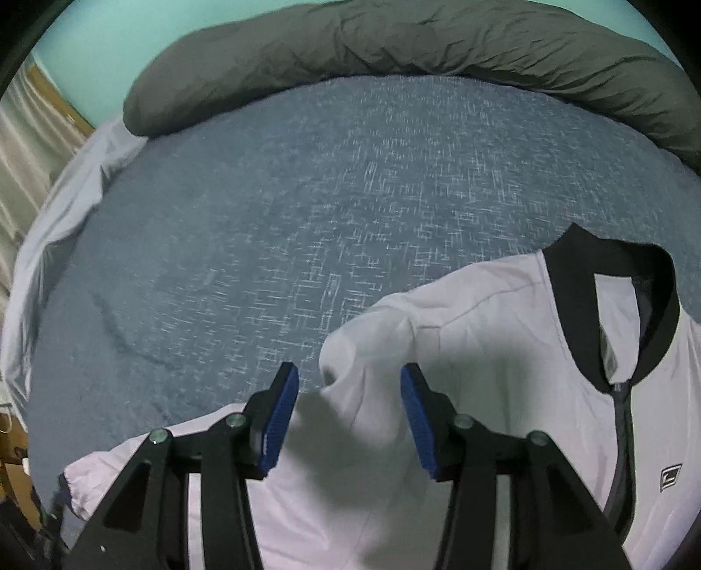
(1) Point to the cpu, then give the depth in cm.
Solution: I can't see the cpu here.
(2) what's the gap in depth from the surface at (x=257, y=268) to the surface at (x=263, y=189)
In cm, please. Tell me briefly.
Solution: Roughly 4.6 cm.
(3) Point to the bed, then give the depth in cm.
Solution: (x=306, y=210), 28.6 cm
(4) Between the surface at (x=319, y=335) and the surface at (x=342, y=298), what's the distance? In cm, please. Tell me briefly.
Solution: Around 3.8 cm, point to point.
